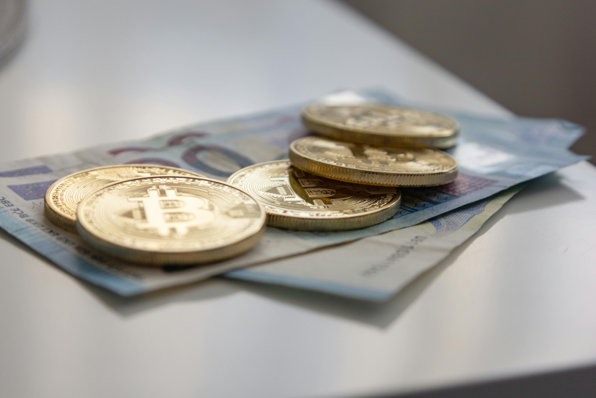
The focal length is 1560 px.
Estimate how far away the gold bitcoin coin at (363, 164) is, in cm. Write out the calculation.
Edge pixels: (289, 154), (457, 173)
True size ≈ 4.1 cm
Apparent size = √((457 − 289)² + (173 − 154)²) = 169 px
Distance = focal length × true size ÷ apparent size = 1560 × 4.1 ÷ 169 = 37.8 cm
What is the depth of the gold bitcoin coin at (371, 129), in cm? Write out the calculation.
Edge pixels: (301, 116), (459, 130)
True size ≈ 4.2 cm
Apparent size = √((459 − 301)² + (130 − 116)²) = 159 px
Distance = focal length × true size ÷ apparent size = 1560 × 4.2 ÷ 159 = 41.2 cm
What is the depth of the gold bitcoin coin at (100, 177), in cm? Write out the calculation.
Edge pixels: (54, 223), (179, 167)
True size ≈ 3.2 cm
Apparent size = √((179 − 54)² + (223 − 167)²) = 137 px
Distance = focal length × true size ÷ apparent size = 1560 × 3.2 ÷ 137 = 36.4 cm
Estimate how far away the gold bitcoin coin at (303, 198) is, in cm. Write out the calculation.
Edge pixels: (227, 179), (385, 220)
True size ≈ 3.8 cm
Apparent size = √((385 − 227)² + (220 − 179)²) = 163 px
Distance = focal length × true size ÷ apparent size = 1560 × 3.8 ÷ 163 = 36.4 cm
